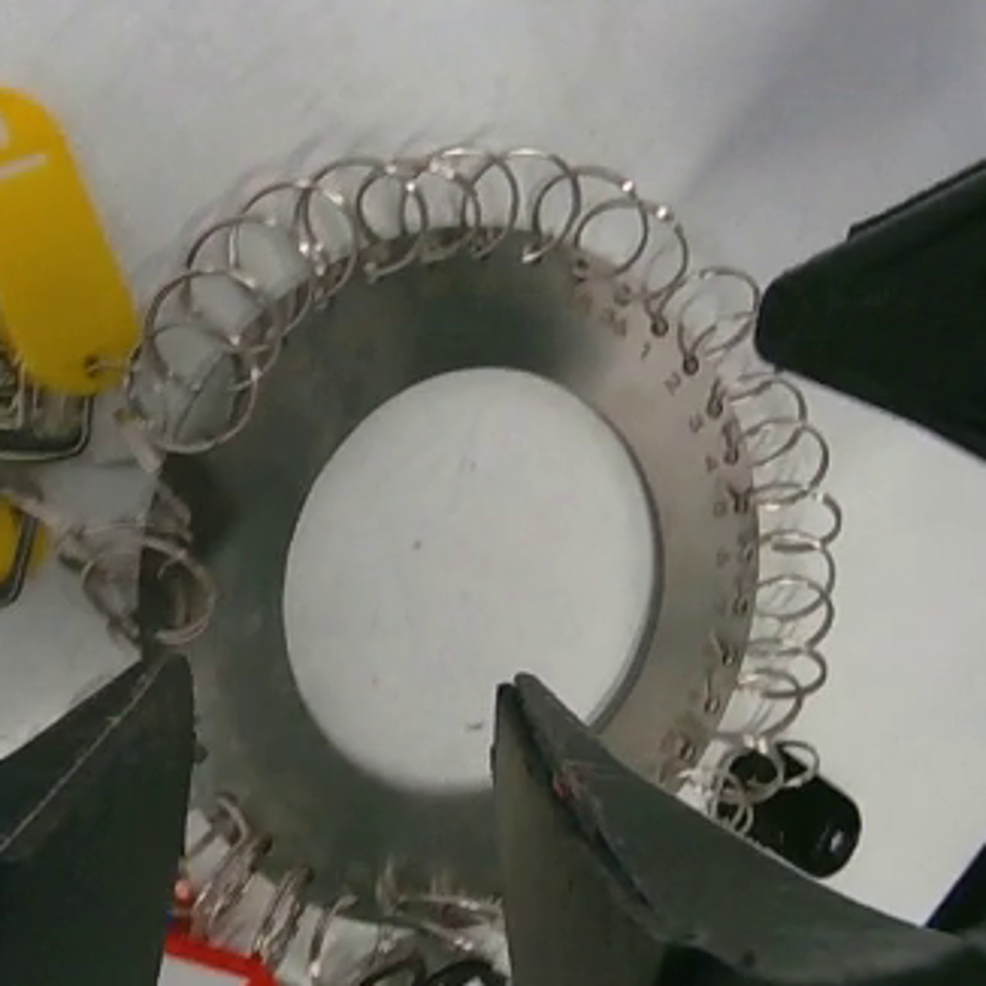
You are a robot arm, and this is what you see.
tool tip to the yellow key located at column 65, row 313:
3.3 inches
